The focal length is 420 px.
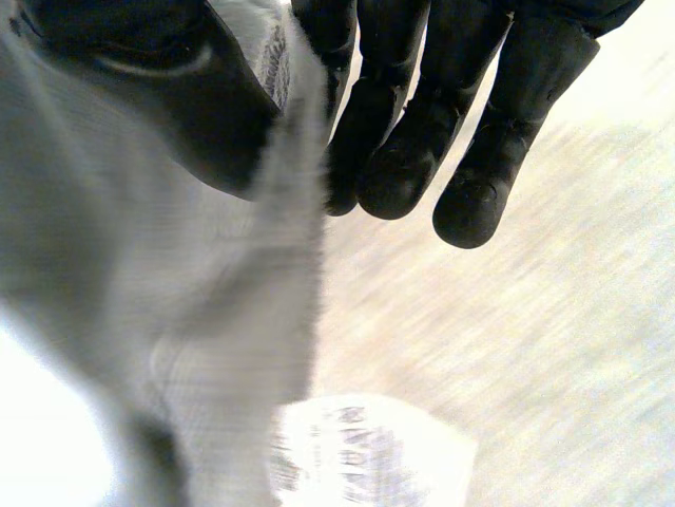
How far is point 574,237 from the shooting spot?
511 mm

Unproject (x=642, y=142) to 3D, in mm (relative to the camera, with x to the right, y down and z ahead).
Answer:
(374, -131, 498)

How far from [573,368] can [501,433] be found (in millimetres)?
118

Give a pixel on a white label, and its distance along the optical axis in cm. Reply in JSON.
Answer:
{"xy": [364, 459], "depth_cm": 55.5}

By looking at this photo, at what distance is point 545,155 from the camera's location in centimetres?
52.9

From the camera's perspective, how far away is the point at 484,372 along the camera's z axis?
524mm

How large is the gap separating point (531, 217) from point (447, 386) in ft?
0.791

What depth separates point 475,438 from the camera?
0.520m

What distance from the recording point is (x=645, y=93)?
50.2 cm

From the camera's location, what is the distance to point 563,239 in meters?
0.513

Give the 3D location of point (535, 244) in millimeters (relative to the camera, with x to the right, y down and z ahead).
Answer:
(254, -7, 522)

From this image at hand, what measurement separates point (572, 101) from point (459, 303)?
0.965ft

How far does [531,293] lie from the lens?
20.38 inches

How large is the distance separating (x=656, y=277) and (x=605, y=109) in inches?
8.38

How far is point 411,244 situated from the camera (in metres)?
0.568
